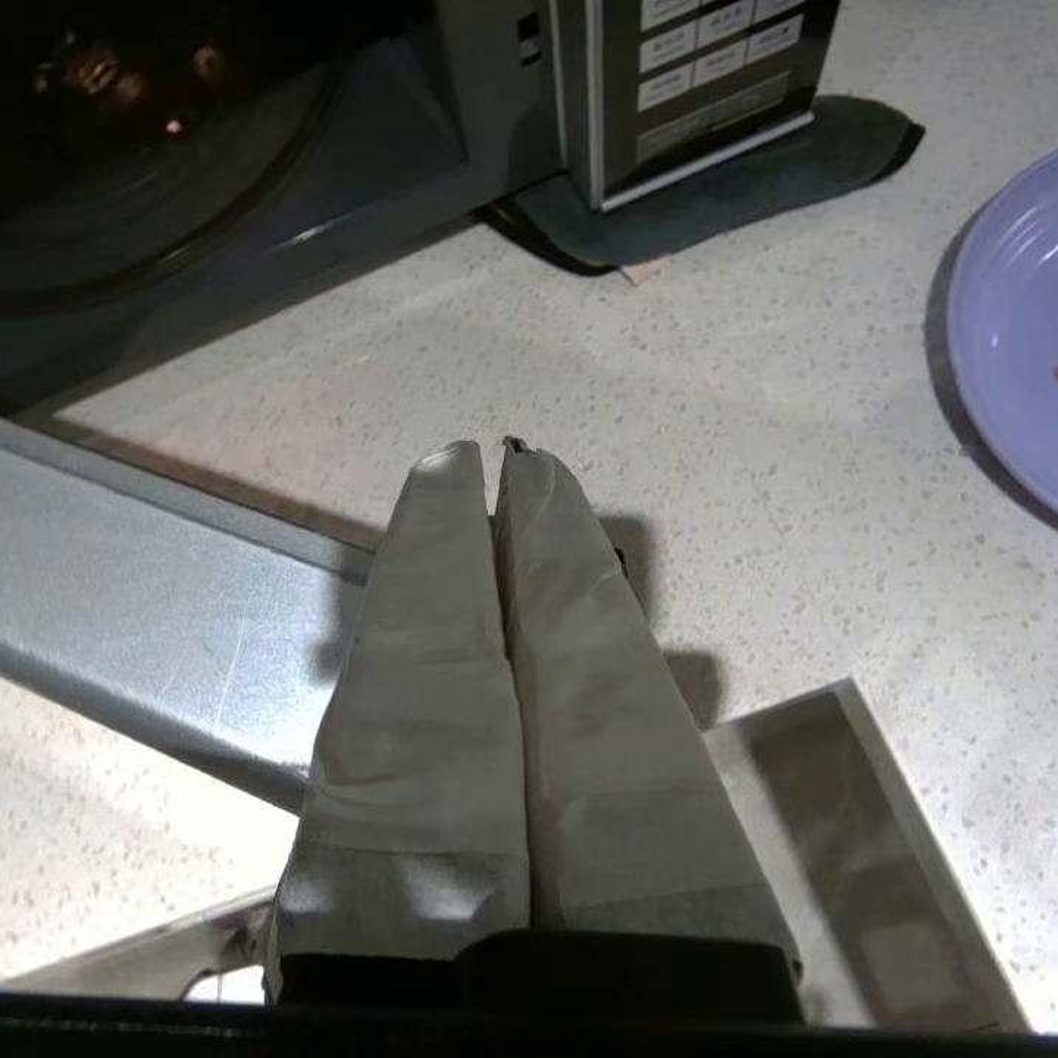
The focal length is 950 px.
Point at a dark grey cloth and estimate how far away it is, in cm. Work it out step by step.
Location: (830, 159)
Opposite edges: (518, 242), (918, 125)
Size in the image = sqrt((918 - 518)**2 + (242 - 125)**2) = 417 px
True size ~ 18.2 cm
Depth = focal length * true size / size in the image = 950 * 18.2 / 417 = 41.5 cm
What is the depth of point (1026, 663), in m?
0.359
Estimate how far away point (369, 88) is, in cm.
42.7
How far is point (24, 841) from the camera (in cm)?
41.8
